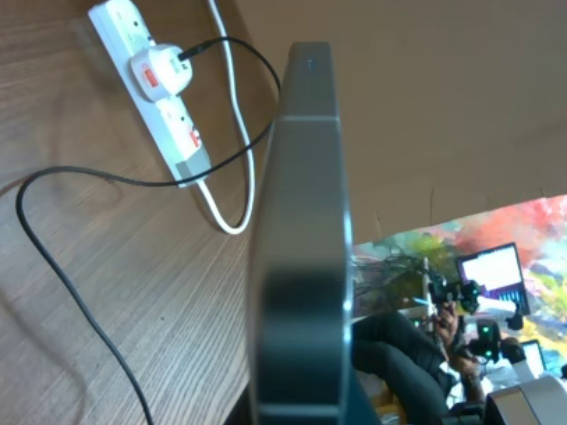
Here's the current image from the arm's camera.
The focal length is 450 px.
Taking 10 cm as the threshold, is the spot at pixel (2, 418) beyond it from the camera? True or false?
true

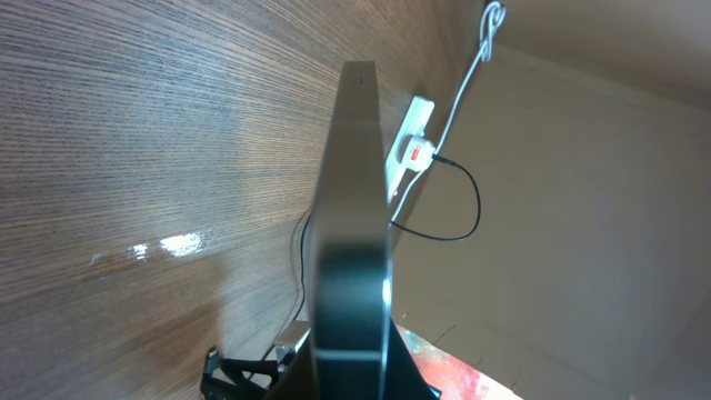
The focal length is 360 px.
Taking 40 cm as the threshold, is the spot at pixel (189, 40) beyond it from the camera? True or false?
false

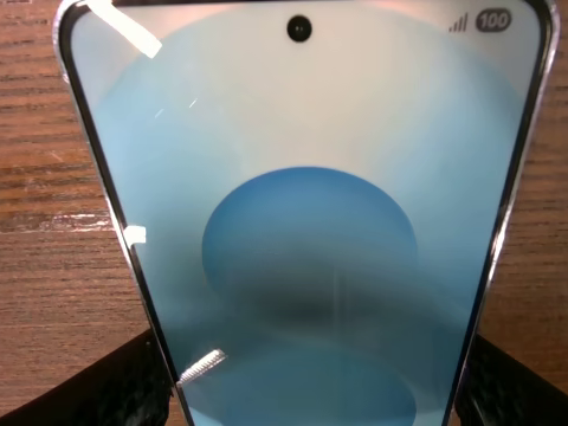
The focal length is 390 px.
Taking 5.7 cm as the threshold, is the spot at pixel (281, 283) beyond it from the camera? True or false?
true

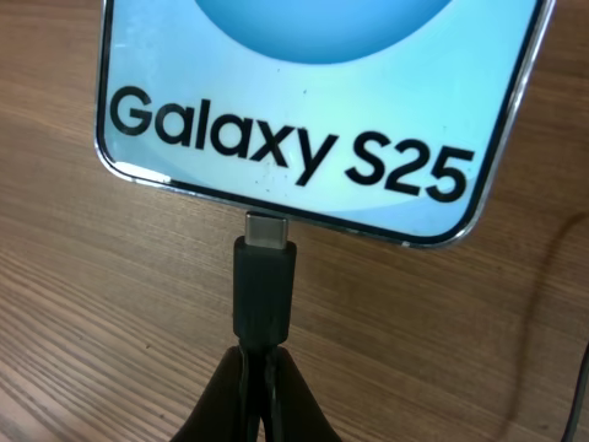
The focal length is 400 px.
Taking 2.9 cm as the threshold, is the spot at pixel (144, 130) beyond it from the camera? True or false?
true

